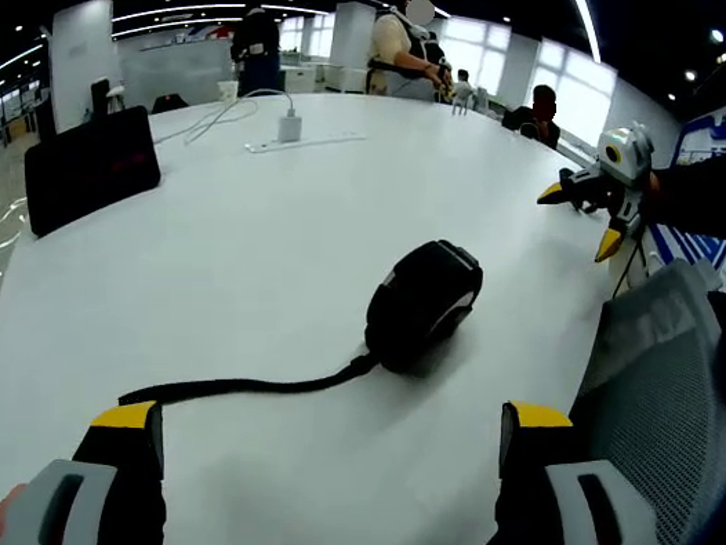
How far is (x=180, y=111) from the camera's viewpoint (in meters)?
0.705

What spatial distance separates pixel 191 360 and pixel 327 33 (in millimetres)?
6905

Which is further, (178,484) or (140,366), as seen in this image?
(140,366)

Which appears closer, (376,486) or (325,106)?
(376,486)

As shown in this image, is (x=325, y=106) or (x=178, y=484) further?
(x=325, y=106)

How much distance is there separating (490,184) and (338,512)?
61.1 cm

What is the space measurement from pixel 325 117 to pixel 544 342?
0.746 m

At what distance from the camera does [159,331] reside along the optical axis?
0.615 feet

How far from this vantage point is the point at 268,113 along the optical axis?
2.312ft

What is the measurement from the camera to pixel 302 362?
7.85 inches

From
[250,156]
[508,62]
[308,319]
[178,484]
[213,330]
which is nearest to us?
[178,484]

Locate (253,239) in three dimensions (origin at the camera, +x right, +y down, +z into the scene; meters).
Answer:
(-0.116, -0.035, 0.292)

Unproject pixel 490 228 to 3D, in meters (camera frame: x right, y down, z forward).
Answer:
(0.193, -0.066, 0.408)

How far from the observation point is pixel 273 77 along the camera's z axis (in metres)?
2.321

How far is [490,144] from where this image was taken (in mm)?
899

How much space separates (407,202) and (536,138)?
1.619 metres

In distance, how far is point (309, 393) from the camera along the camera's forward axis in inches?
7.16

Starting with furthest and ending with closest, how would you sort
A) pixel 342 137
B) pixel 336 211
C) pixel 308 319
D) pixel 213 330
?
1. pixel 342 137
2. pixel 336 211
3. pixel 308 319
4. pixel 213 330

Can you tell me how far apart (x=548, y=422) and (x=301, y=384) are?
151 millimetres

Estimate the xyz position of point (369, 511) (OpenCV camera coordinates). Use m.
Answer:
(0.007, 0.140, 0.129)

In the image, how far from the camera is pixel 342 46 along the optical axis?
4.762 m

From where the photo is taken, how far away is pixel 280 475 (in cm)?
13.6

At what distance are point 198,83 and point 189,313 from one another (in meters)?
1.064
